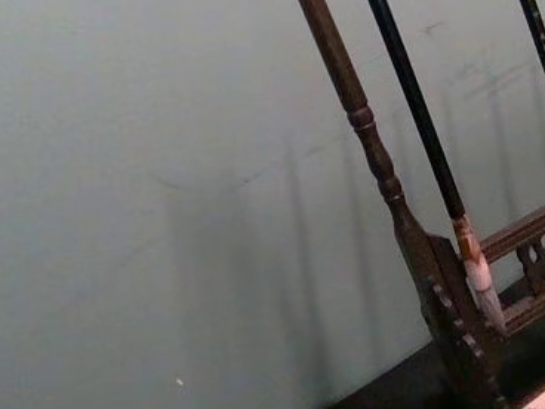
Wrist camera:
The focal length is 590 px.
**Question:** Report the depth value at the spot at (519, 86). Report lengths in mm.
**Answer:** ~413 mm.

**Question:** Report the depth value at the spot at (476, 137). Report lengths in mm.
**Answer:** ~403 mm.

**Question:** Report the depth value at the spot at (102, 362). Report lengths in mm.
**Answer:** ~393 mm.

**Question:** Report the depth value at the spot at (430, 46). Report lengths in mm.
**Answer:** ~394 mm.

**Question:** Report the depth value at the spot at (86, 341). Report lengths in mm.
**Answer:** ~389 mm.

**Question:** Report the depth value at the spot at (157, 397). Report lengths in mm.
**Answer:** ~403 mm.

